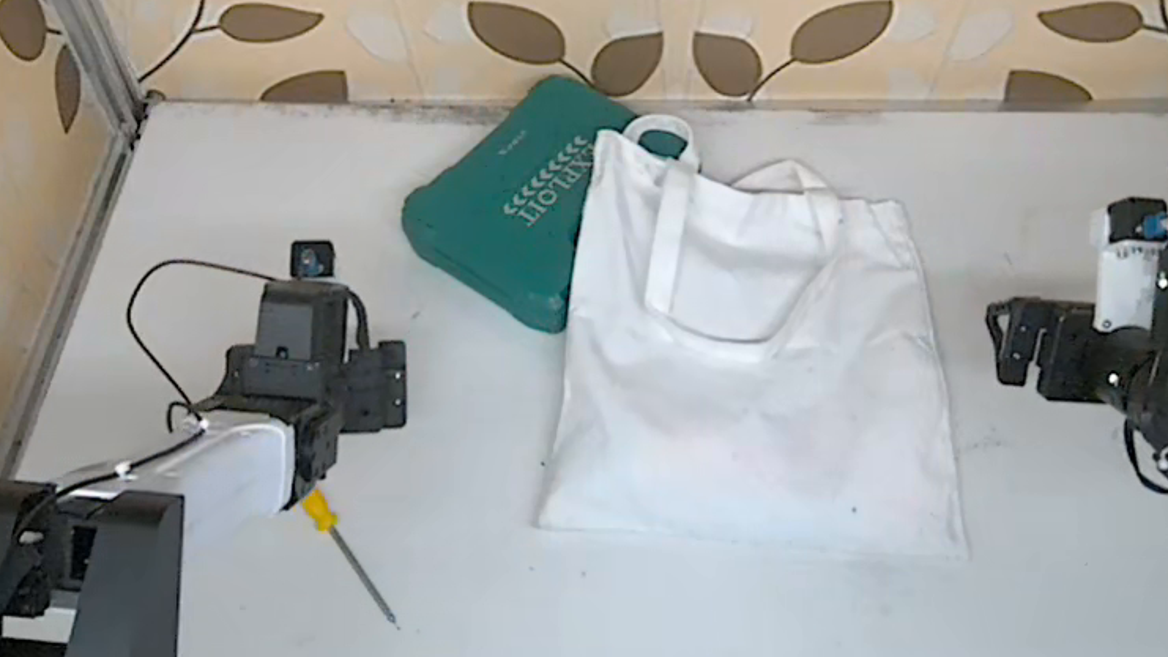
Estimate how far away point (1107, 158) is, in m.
1.20
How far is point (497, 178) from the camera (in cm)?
111.1
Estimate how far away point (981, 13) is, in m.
1.17
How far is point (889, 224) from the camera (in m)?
1.12
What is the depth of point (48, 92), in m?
1.14
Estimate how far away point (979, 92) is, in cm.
125.1
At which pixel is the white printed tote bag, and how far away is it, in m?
(755, 355), 0.993 m
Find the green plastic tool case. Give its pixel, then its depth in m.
(500, 219), 1.070 m
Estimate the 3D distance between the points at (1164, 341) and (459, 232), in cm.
59.2
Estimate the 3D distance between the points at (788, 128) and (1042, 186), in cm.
26.0
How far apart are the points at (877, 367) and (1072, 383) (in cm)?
22.1
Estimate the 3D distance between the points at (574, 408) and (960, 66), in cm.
57.4
